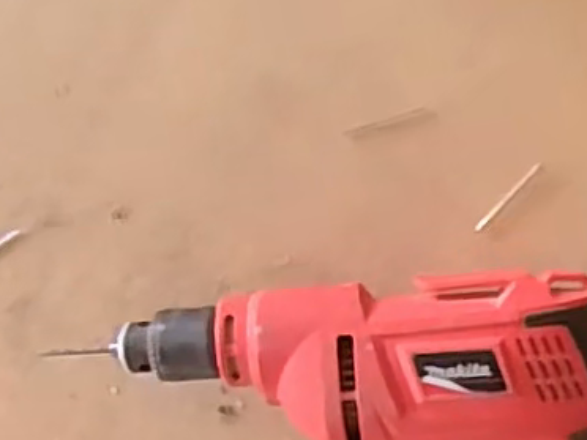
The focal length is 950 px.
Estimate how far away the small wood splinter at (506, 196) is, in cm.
44.6
